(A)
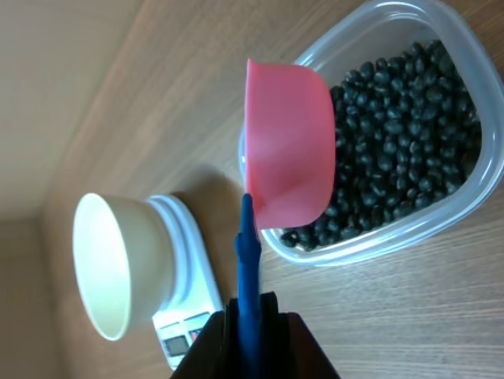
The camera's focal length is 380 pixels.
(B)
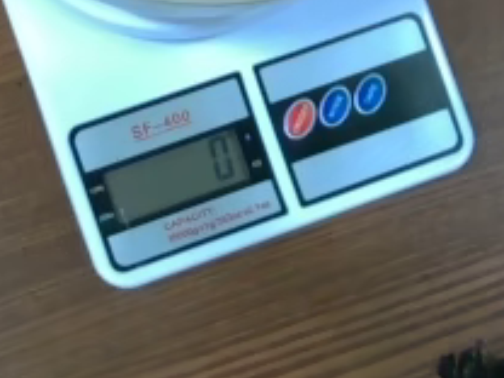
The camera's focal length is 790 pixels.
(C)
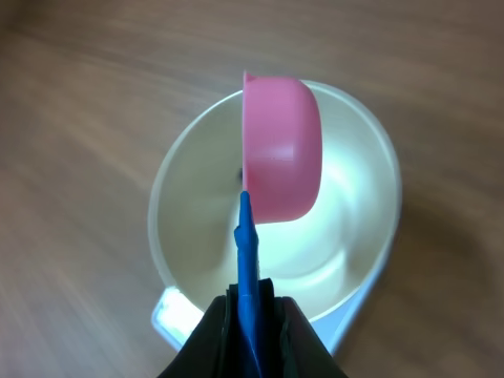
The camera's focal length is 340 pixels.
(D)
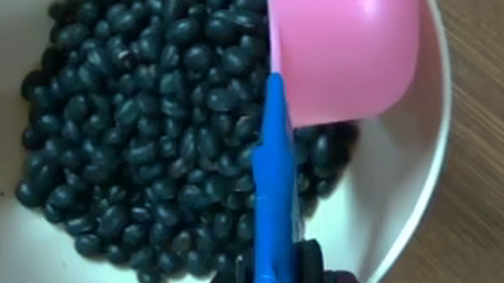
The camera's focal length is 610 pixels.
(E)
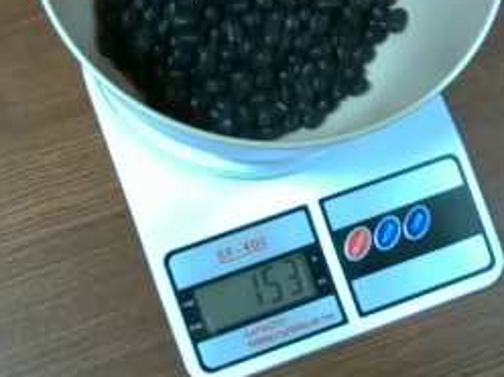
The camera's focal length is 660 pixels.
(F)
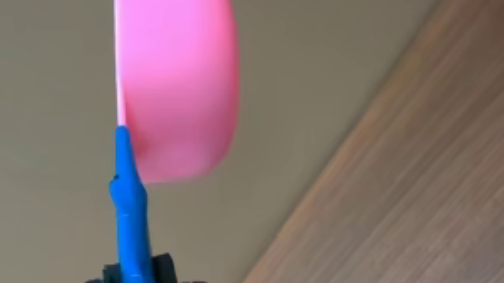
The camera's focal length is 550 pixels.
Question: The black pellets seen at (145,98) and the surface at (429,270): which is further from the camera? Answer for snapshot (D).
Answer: The surface at (429,270) is the more distant one.

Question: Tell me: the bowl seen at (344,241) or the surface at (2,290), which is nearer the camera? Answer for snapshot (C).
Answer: The bowl seen at (344,241) is the nearer one.

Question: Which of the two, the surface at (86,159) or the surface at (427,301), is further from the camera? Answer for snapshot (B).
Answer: The surface at (427,301).

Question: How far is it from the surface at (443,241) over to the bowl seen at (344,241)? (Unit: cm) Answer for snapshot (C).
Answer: About 8.1 cm, straight-line.

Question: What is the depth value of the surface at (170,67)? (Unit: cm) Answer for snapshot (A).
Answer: Depth: 47.4 cm.

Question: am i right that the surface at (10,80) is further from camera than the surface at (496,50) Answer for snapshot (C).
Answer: Yep.

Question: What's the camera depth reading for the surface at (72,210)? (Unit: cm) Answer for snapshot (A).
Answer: About 83.1 cm from the camera.

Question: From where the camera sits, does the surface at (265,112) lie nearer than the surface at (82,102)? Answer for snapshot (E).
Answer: Yep.

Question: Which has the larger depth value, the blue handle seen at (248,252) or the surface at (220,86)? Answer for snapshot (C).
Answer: It would be the surface at (220,86).

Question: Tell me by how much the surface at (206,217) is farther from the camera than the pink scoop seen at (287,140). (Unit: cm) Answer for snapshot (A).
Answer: Roughly 29.9 cm.

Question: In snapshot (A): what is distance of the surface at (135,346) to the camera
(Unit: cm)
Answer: About 63.3 cm.

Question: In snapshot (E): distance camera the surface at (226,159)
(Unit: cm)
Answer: That's 27.2 cm.

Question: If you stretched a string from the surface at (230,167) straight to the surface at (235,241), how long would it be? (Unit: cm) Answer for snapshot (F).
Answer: Roughly 11.7 cm.

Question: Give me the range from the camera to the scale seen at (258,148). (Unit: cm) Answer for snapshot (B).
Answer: Somewhere near 29.7 cm.

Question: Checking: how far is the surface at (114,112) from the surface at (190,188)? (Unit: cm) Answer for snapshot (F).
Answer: About 13.5 cm apart.

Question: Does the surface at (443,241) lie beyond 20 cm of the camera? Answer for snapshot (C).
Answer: Yep.

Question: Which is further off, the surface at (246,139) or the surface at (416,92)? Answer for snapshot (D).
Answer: Probably the surface at (246,139).

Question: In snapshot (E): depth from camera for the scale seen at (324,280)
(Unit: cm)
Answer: It's 29.3 cm away.

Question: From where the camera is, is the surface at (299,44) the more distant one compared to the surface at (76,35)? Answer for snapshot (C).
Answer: Nope.

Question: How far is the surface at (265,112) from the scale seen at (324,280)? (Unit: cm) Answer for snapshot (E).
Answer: Looks like 7.9 cm.

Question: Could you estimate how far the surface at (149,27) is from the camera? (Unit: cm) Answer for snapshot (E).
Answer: Maybe 26.8 cm.

